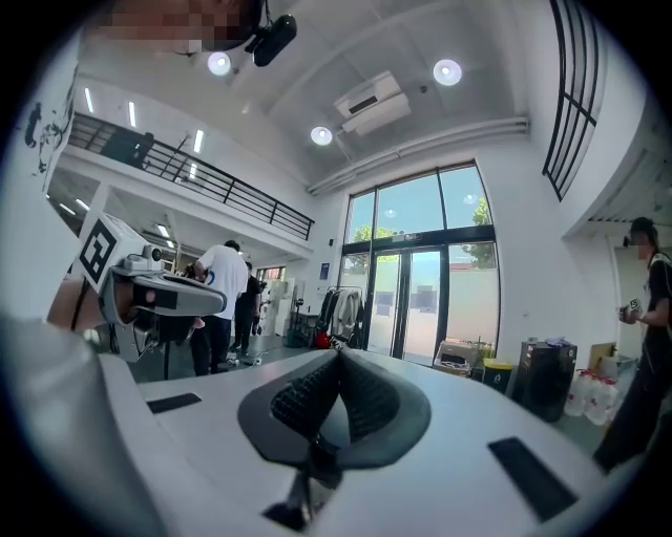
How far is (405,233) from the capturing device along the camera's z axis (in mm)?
4021

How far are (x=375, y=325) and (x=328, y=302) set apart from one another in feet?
4.718

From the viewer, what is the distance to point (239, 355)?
263.3 cm

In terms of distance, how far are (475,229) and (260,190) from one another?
6125mm

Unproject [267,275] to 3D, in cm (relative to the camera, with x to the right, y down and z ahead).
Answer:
(-379.8, 9.8, 793.8)

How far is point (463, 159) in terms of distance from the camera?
121.42 inches

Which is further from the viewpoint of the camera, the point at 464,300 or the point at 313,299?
the point at 313,299

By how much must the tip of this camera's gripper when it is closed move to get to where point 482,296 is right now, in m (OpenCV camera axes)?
(2.888, 0.407, 2.455)

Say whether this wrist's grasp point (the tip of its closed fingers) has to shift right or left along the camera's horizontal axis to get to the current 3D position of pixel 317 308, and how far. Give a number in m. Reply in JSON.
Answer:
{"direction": "left", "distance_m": 0.706}

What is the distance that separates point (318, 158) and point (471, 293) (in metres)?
6.626

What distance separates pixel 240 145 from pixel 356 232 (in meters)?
4.958

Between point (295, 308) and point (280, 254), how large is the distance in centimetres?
258.7

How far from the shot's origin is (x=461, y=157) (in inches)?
119.94

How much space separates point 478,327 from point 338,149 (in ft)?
21.703

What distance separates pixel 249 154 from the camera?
4175mm

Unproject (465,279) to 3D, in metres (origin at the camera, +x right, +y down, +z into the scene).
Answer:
(2.668, 0.127, 2.859)

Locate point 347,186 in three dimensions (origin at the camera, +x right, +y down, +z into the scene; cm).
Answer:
(27.7, -323.6, 544.9)

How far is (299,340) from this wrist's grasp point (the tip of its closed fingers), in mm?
4973

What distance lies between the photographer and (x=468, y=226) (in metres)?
2.962

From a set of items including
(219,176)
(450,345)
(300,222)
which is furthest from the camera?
(300,222)

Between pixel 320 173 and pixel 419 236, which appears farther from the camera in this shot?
pixel 320 173

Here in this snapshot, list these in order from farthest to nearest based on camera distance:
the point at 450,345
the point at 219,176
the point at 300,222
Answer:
the point at 300,222, the point at 219,176, the point at 450,345

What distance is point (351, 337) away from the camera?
3.799m

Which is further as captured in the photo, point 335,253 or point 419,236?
point 335,253

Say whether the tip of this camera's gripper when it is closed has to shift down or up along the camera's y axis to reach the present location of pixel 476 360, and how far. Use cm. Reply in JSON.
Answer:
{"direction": "down", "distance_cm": 148.0}

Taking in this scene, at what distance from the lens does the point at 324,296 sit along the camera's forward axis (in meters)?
5.005

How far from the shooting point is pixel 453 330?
9.229 feet
